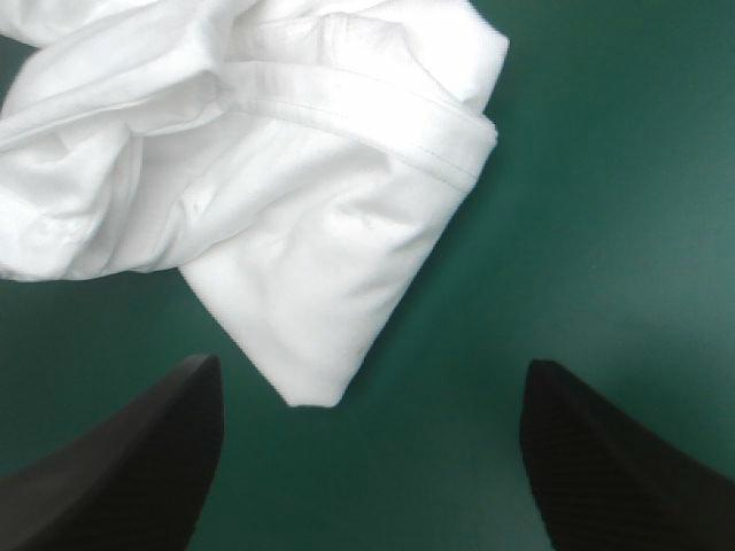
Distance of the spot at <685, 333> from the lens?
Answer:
17.0 centimeters
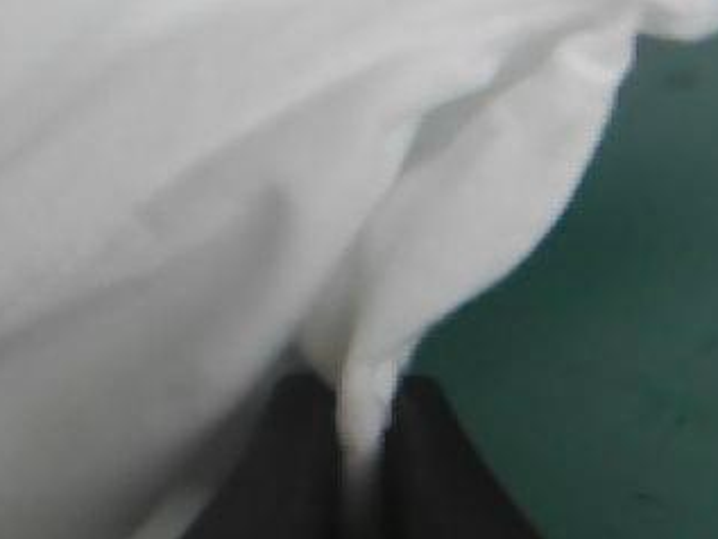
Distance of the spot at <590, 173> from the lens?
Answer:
15.0 centimeters
